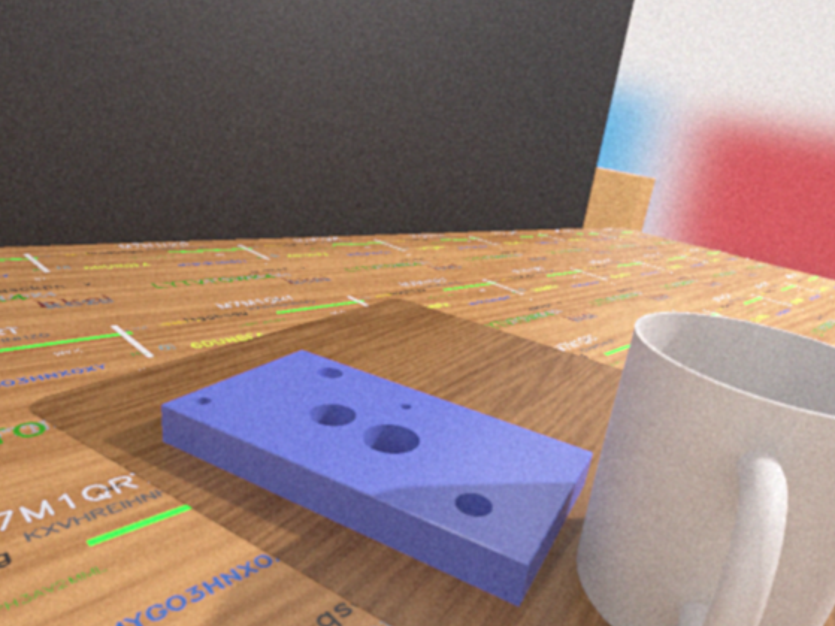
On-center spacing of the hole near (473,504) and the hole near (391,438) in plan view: 5.3 cm
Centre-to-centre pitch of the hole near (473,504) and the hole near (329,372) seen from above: 12.2 cm
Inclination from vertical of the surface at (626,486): 1 deg
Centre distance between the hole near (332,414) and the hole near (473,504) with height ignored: 8.3 cm
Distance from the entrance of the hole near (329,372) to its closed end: 0.5 cm
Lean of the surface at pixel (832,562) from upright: 1 deg
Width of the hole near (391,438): 2.5 cm
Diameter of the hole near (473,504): 1.4 cm
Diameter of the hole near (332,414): 2.1 cm
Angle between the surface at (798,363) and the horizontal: 90 deg
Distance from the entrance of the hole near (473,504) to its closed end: 0.9 cm
